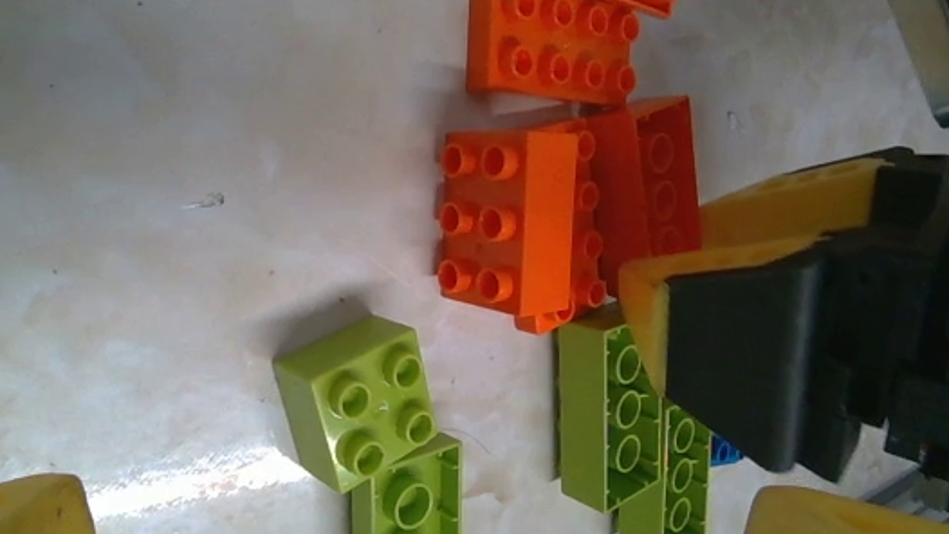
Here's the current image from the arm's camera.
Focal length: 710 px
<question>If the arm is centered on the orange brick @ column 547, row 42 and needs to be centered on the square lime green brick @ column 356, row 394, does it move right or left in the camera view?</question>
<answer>Left</answer>
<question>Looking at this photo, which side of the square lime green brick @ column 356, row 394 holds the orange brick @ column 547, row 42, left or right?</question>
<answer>Right</answer>
